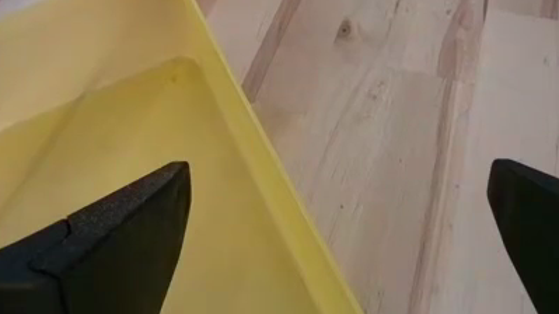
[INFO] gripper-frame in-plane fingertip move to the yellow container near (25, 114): 17 cm left / 4 cm down
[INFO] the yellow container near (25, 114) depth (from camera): 27 cm
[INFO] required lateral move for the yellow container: left
